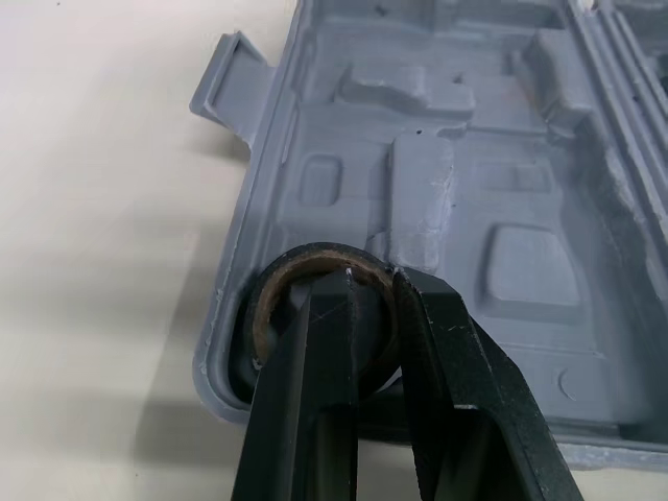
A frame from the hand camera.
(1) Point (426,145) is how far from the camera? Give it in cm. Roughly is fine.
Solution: 14
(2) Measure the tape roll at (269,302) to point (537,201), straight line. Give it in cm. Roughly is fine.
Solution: 9
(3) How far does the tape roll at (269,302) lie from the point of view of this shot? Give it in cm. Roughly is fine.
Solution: 10
